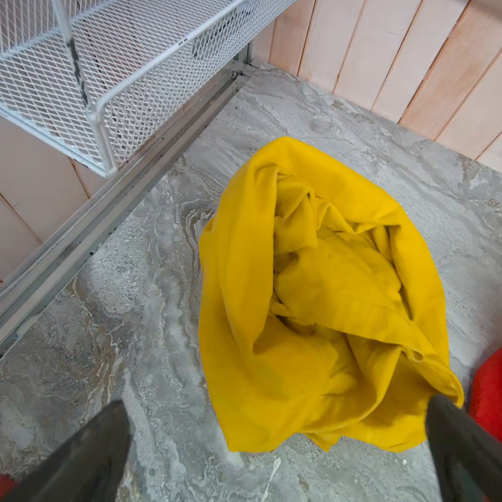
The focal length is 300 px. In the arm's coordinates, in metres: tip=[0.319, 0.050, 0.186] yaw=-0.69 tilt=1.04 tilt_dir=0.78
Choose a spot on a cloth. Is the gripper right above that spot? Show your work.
Cloth: pixel (325, 341)
Spot straight below the gripper: (241, 431)
Gap right in the picture ≈ 0.057 m
Gap up in the picture ≈ 0.054 m
Picture right, in the arm's axes = (cos(yaw), sin(yaw)) = (cos(-0.69), sin(-0.69)) = (0.771, -0.637)
Picture up, in the arm's axes = (-sin(yaw), cos(yaw)) = (0.637, 0.771)
Move = gap right * picture right + gap up * picture up = 0.057 * (0.771, -0.637) + 0.054 * (0.637, 0.771) = (0.078, 0.005) m
New position = tip + move = (0.319, 0.050) + (0.078, 0.005) = (0.397, 0.055) m
Length of the move = sqrt(0.078^2 + 0.005^2) = 0.078 m
Lined up (within 0.02 m)? 0.078 >= 0.02, so no
